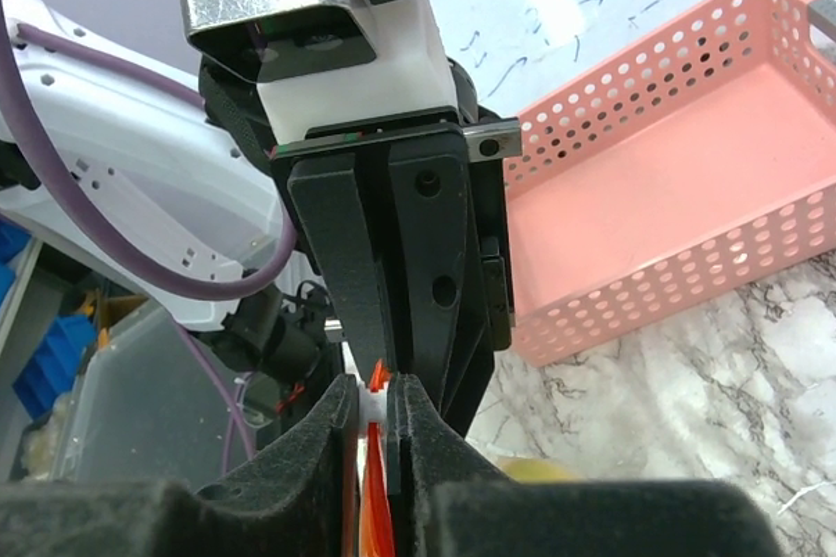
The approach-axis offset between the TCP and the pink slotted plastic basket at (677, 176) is 293 millimeters.
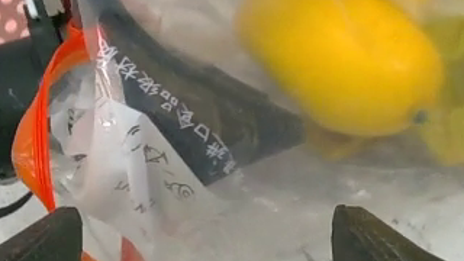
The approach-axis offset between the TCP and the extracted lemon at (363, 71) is 78 millimeters.
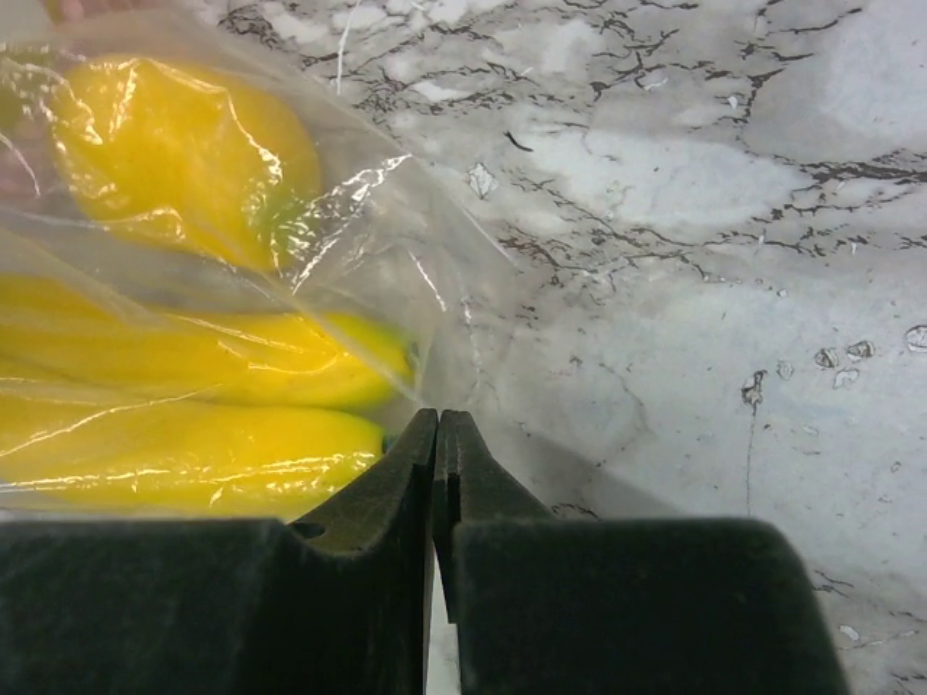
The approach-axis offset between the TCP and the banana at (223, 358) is 26 millimeters.
